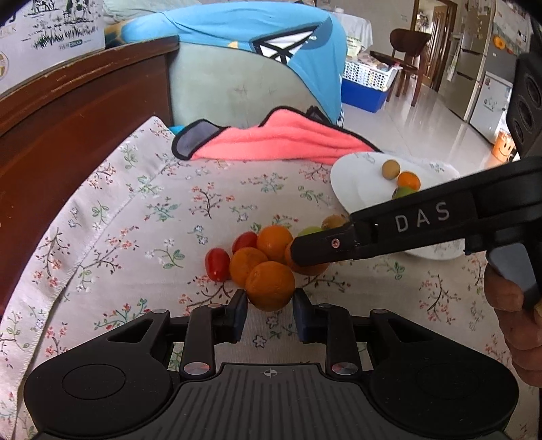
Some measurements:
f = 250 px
Question: Give me the range from the camera to the spot at pixel <434, 173>. (in centimeters) Return JSON.
Answer: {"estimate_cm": 37}

Question: Give me the range from the camera to the spot at pixel <242, 346>. (in centimeters) Return JSON.
Answer: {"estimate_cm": 17}

Question: Give me the range from the camera to the spot at pixel <179, 60>. (in centimeters) Return JSON.
Answer: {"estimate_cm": 36}

Question: Give me the range from the camera to the spot at pixel <92, 63>. (in centimeters) Return JSON.
Answer: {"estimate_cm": 18}

Question: Give me the range from the camera to the spot at pixel <371, 51>. (in centimeters) Return JSON.
Answer: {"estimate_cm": 200}

Question: Give me the range from the camera to the spot at pixel <442, 65>. (in centimeters) Return JSON.
Answer: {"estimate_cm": 268}

Question: What's the camera's distance to the spot at pixel <399, 152>? (in centimeters) Return JSON.
Answer: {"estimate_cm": 115}

